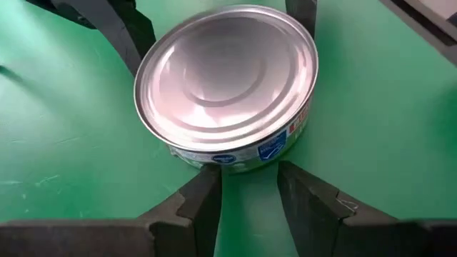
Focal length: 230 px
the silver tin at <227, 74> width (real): 7.4 centimeters
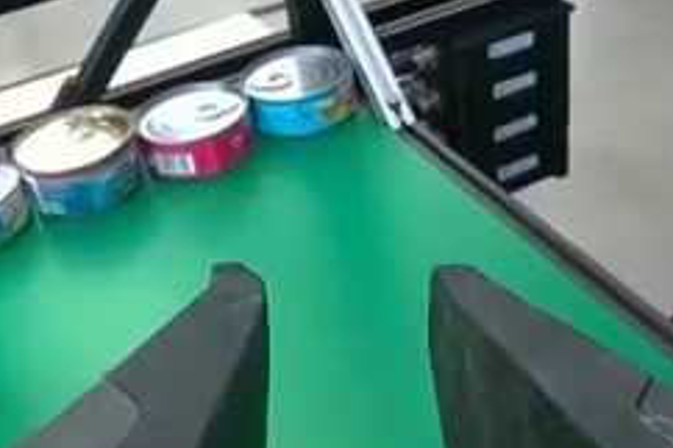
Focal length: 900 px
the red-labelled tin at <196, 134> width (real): 8.0 centimeters
